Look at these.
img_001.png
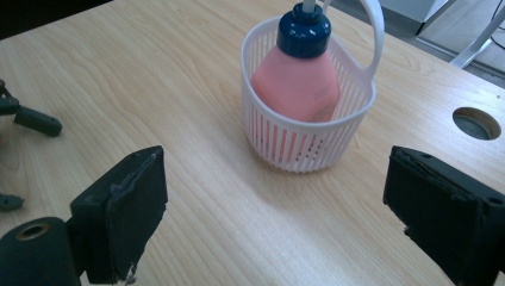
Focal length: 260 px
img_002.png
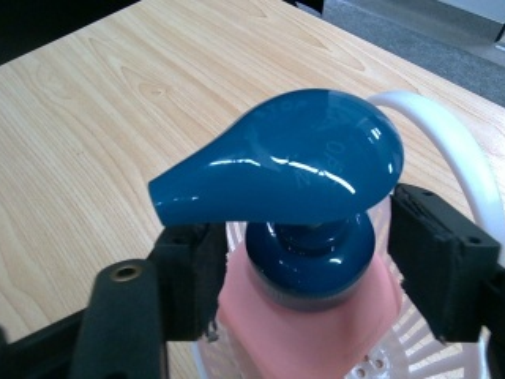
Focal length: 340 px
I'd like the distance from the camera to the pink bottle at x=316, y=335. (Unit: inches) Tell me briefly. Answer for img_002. Looks like 3.8 inches.
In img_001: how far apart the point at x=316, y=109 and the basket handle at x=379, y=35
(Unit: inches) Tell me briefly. Estimated: 2.7 inches.
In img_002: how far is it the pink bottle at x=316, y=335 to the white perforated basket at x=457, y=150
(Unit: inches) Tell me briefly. Around 2.7 inches, point to point.
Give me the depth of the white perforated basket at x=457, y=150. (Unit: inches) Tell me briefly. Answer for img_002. About 3.8 inches.
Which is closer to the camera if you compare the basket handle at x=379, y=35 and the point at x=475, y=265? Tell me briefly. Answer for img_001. The point at x=475, y=265, it seems.
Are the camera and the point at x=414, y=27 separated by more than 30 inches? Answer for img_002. Yes
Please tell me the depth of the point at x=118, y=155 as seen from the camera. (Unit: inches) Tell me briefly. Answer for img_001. Estimated at 10.8 inches.
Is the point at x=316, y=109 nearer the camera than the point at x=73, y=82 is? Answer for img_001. Yes
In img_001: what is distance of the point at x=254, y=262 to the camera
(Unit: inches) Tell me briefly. Around 8.4 inches.
